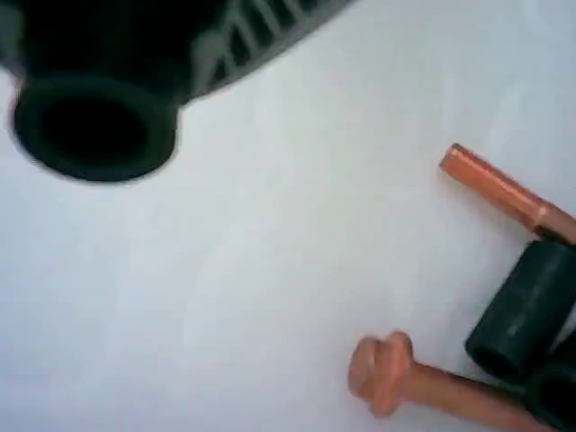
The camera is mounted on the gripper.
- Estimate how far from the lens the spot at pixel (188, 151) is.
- 23.3 centimeters
